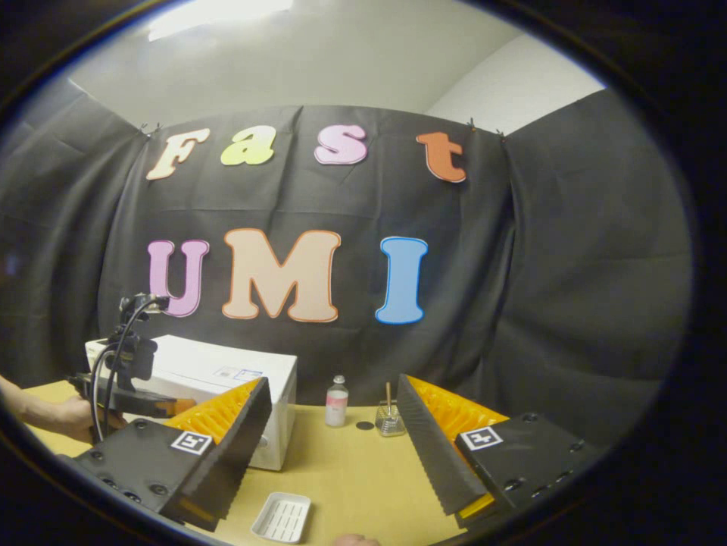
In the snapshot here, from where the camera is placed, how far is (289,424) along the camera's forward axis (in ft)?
1.493

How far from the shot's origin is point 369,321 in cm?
73.6

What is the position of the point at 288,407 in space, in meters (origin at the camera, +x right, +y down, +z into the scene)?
(-0.152, 0.332, 0.431)

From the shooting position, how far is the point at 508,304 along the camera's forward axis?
78.8 cm

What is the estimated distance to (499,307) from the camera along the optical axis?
0.813m

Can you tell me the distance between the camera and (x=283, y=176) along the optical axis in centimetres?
72.4

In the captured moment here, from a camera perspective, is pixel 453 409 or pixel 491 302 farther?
pixel 491 302

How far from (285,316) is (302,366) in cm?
19.1

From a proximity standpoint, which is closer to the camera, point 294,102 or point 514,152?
point 514,152

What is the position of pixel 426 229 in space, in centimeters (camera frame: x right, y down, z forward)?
(21.3, -16.4, 77.9)

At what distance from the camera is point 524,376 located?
636 millimetres

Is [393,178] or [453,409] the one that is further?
[393,178]

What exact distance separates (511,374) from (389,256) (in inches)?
26.30

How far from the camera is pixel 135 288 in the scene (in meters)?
0.599

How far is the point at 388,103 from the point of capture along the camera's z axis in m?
1.624

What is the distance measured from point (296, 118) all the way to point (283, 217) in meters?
0.497

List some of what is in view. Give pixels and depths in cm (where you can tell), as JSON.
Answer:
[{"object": "small white tray", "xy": [281, 516]}, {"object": "small bottle", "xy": [338, 402], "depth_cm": 57.6}, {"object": "glass jar", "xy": [388, 422]}]

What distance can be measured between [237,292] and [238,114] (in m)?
0.862
